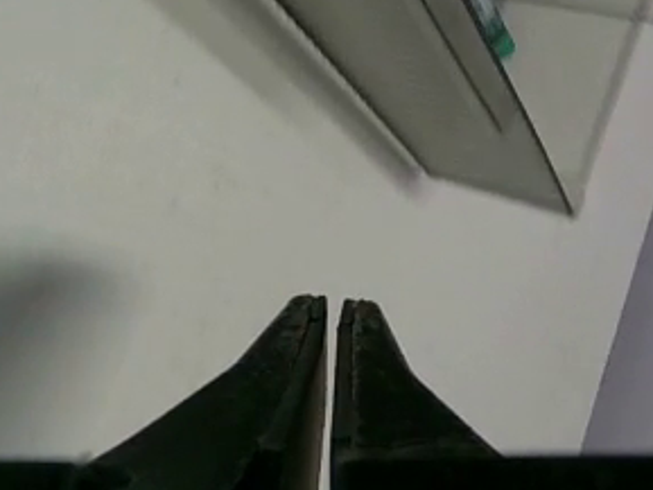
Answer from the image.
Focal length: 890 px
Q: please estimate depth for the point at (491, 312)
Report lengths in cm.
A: 40.6 cm.
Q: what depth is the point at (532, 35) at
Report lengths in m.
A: 0.293 m.
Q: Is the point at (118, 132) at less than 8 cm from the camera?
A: Nope.
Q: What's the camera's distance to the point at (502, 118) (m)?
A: 0.204 m.
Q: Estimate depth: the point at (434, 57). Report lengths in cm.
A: 18.5 cm.
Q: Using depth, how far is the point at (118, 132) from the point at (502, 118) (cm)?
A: 8.8 cm.
